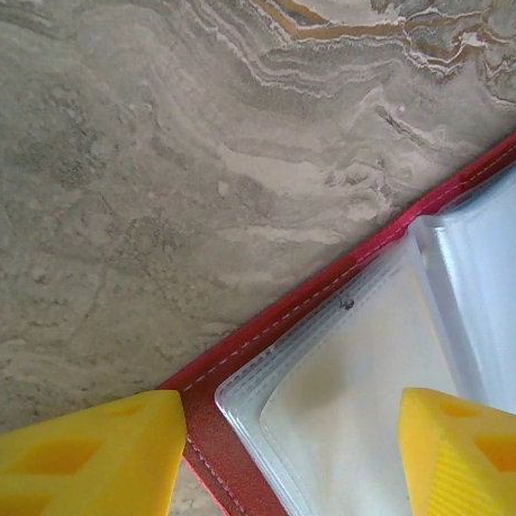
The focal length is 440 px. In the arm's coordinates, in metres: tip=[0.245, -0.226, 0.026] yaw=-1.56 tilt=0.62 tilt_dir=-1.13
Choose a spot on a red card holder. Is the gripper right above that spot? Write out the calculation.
Red card holder: at (215, 453)
Spot straight below the gripper: (266, 393)
Error right in the image ~ -0.011 m
Error up in the image ~ -0.014 m
Image right, in the arm's axes = (cos(yaw), sin(yaw)) = (cos(-1.56), sin(-1.56)) = (0.011, -1.000)
Image up, in the arm's axes = (-sin(yaw), cos(yaw)) = (1.000, 0.011)
Move = error right * image right + error up * image up = -0.011 * (0.011, -1.000) + (-0.014) * (1.000, 0.011) = (-0.014, 0.011) m
New position = tip + move = (0.245, -0.226) + (-0.014, 0.011) = (0.231, -0.215) m
Length of the move = sqrt((-0.014)**2 + 0.011**2) = 0.018 m
Lined up (within 0.02 m)? 0.018 < 0.02, so yes
